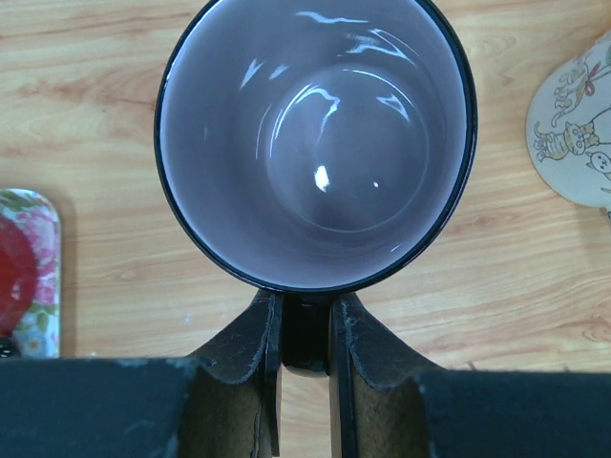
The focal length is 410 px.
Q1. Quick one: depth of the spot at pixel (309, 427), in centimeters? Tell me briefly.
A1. The distance between the lens and the spot at pixel (309, 427) is 26.2 centimeters.

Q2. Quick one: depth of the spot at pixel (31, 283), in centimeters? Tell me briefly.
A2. The distance between the lens and the spot at pixel (31, 283) is 25.9 centimeters.

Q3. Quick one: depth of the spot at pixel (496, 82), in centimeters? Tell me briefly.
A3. The distance between the lens and the spot at pixel (496, 82) is 27.3 centimeters.

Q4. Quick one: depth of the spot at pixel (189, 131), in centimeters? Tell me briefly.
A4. The distance between the lens and the spot at pixel (189, 131) is 12.5 centimeters.

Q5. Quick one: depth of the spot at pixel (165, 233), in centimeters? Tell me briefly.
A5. The distance between the lens and the spot at pixel (165, 233) is 26.8 centimeters.

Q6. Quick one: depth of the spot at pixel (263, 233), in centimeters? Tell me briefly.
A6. The distance between the lens and the spot at pixel (263, 233) is 13.6 centimeters.

